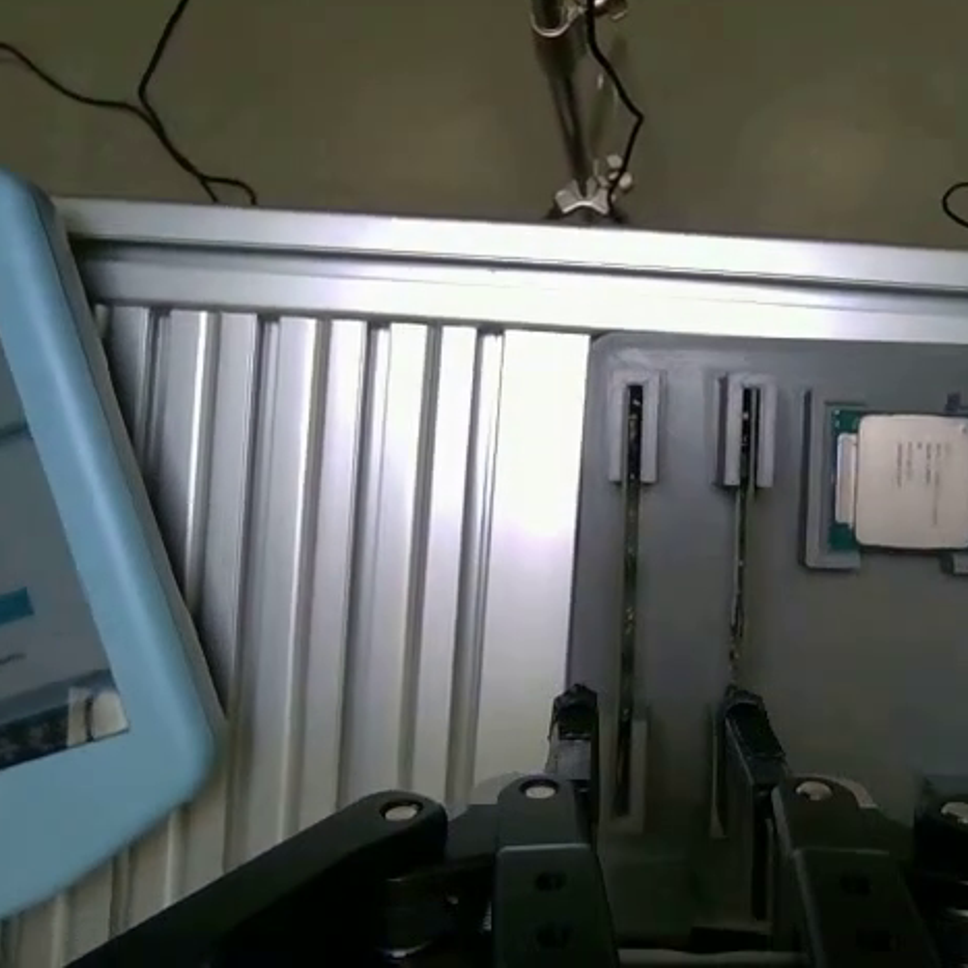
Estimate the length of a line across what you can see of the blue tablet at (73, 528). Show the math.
Actual size ≈ 19.6 cm
Edge pixels: (73, 266), (73, 879)
Size in pixels = 879 - 266 = 613 px
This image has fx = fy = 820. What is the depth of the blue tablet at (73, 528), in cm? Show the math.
Depth = focal length · actual size / size in pixels = 820 · 19.6 / 613 = 26.2 cm
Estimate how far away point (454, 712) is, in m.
0.29
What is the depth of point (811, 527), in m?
0.26
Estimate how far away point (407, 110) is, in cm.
117.8
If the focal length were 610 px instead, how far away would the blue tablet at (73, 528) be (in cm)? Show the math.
Depth = focal length · actual size / size in pixels = 610 · 19.6 / 613 = 19.5 cm
